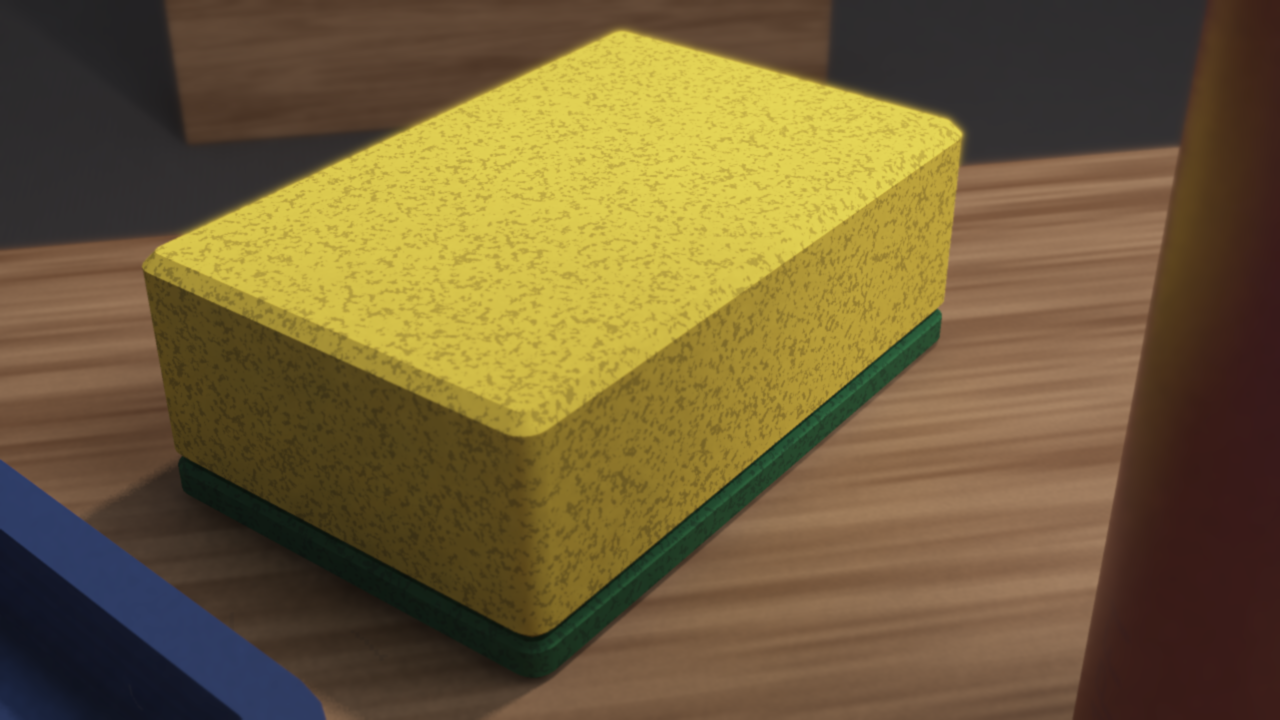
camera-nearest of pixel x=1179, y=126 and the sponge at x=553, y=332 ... the sponge at x=553, y=332
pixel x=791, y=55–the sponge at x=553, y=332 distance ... 193.0 cm
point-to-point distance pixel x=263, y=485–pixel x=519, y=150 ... 6.3 cm
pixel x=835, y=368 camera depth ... 24.7 cm
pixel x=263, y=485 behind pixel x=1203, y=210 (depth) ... 9.1 cm
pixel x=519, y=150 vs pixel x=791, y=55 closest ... pixel x=519, y=150
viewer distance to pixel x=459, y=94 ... 202.6 cm
